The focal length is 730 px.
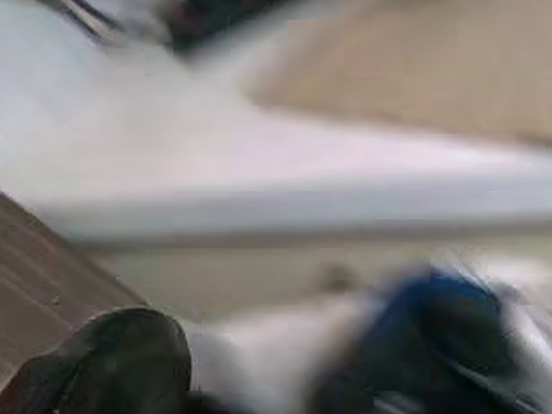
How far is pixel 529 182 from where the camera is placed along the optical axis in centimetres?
36.2

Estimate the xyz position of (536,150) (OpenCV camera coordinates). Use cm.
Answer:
(13.6, -2.9, 37.4)

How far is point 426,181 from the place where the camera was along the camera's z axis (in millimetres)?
394

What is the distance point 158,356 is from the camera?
9.1 cm

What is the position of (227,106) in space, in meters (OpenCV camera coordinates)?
(-0.033, -0.071, 0.538)

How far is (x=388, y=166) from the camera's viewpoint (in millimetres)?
415

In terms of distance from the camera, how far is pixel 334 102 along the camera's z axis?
1.577ft

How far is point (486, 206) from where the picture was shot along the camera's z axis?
36.8 centimetres

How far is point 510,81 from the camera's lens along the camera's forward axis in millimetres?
421

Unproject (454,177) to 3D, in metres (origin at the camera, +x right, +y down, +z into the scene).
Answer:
(0.096, -0.016, 0.386)

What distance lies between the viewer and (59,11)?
657 mm

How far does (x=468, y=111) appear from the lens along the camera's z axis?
41.7 cm

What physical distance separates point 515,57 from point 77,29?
396mm
